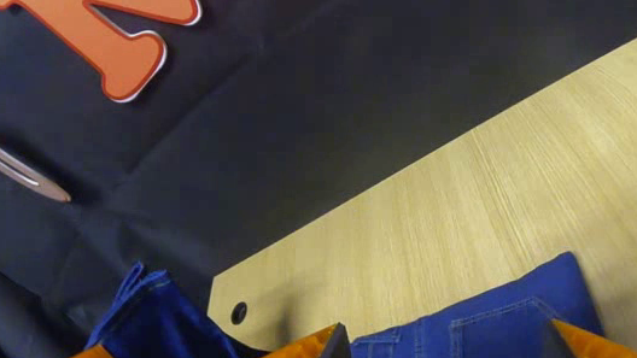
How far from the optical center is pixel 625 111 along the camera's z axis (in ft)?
1.094

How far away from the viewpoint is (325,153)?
0.529 meters

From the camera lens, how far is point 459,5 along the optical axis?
345 mm

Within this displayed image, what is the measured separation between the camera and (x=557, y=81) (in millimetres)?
442

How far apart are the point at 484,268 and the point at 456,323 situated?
2.89 inches

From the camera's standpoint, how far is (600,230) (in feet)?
0.929

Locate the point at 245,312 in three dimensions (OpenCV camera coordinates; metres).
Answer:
(-0.146, 0.270, 0.660)

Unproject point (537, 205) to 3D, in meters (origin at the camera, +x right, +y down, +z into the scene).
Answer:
(0.229, 0.034, 0.358)

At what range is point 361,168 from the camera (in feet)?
1.842

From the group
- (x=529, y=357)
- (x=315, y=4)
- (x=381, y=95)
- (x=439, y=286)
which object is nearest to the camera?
(x=529, y=357)

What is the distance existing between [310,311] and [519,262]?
12.36 inches

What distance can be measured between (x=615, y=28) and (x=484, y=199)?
0.326 metres

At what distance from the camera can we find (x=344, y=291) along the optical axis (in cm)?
50.4

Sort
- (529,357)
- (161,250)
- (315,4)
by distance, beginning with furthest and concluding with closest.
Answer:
(161,250) → (315,4) → (529,357)

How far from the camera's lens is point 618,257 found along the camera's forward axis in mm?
252

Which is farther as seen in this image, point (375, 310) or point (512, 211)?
point (375, 310)

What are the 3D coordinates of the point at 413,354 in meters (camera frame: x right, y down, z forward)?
(0.085, 0.206, 0.349)

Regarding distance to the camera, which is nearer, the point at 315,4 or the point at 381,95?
the point at 315,4

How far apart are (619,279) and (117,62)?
0.550 metres

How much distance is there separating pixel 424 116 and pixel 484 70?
10.4 cm

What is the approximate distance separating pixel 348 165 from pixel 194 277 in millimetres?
475

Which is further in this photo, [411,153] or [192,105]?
[411,153]

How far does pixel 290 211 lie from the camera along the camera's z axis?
0.637m
